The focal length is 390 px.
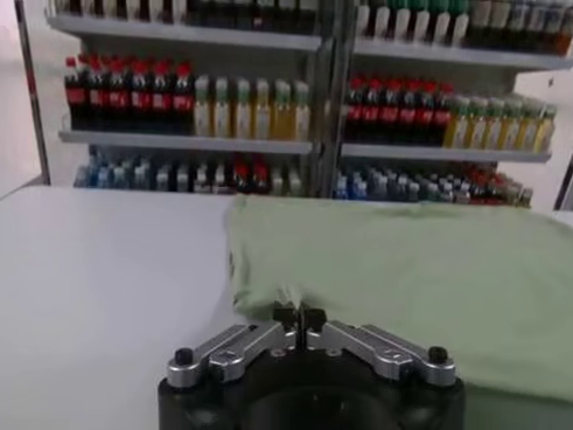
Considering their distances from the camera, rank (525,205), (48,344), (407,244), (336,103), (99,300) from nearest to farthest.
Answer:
(48,344) < (99,300) < (407,244) < (336,103) < (525,205)

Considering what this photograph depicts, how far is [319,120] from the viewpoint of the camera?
4.524ft

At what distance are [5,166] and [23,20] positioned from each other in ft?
4.044

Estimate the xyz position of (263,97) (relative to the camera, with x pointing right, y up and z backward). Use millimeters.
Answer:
(-84, 417, -1378)

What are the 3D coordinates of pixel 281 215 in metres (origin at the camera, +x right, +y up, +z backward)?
(-0.007, -0.001, -0.574)

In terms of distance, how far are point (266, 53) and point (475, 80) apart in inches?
37.50

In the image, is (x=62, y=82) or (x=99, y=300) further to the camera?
(x=62, y=82)

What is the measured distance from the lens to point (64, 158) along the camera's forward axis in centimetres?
141.4

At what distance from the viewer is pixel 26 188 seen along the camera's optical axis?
57.6 centimetres

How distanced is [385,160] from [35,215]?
1.477 metres

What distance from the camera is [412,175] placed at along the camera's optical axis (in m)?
1.684

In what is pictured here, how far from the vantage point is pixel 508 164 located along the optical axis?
1.861 m

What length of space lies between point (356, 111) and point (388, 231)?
964 millimetres

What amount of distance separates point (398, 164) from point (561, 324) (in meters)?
1.422

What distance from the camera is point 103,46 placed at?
1506mm

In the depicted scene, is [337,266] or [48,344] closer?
[48,344]

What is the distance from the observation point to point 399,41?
1.391 meters

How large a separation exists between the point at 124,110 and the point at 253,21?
0.541m

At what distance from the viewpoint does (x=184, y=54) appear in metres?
1.538

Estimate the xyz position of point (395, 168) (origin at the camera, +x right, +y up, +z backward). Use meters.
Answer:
(0.481, 0.204, -1.730)

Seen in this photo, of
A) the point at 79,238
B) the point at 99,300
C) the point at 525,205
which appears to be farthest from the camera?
the point at 525,205

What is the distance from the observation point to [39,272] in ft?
1.240

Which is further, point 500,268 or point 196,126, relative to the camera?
point 196,126
